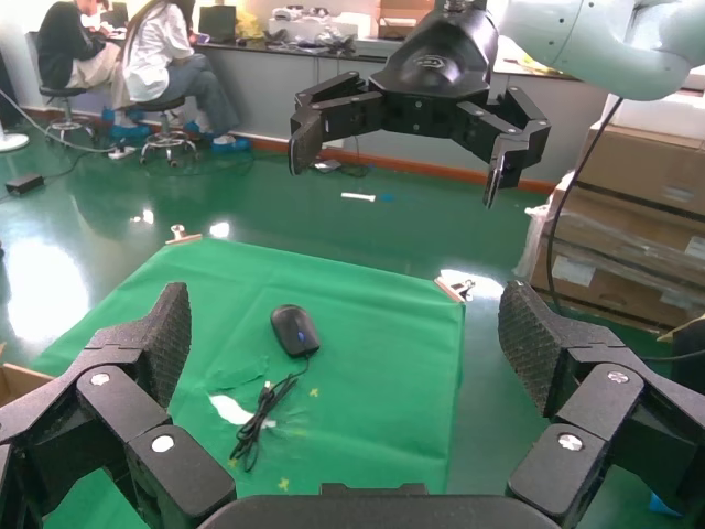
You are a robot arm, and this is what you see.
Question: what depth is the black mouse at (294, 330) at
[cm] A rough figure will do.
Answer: 72 cm.

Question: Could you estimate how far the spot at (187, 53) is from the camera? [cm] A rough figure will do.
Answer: 285 cm.

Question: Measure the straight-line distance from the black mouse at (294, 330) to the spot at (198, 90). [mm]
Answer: 2718 mm.

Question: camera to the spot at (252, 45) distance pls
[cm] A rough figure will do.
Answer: 303 cm.

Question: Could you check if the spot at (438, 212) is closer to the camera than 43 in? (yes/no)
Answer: No.

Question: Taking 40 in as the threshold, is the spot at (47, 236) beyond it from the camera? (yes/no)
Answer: Yes.

